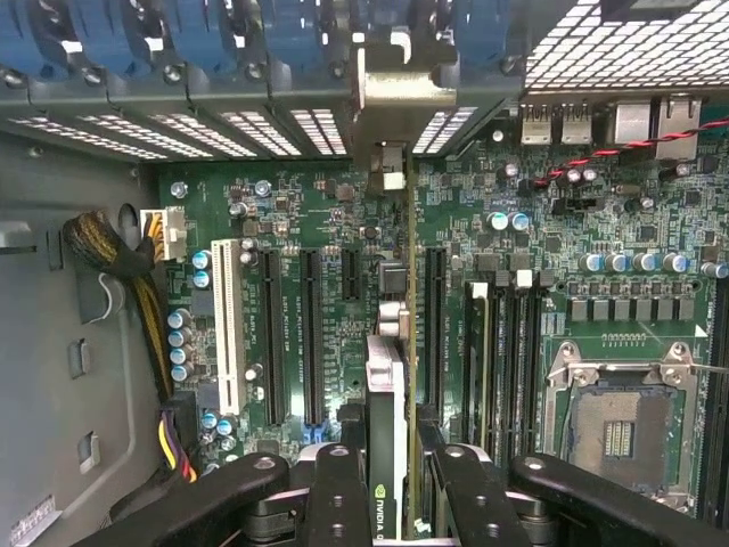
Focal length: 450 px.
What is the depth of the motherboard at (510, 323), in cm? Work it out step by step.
Actual size ≈ 27.6 cm
Edge pixels: (169, 322), (715, 324)
Apparent size = √((715 − 169)² + (324 − 322)²) = 546 px
Depth = focal length × actual size / apparent size = 450 × 27.6 / 546 = 22.7 cm
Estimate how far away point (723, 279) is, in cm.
22.1
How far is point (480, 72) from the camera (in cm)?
11.0
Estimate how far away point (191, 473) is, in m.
0.199
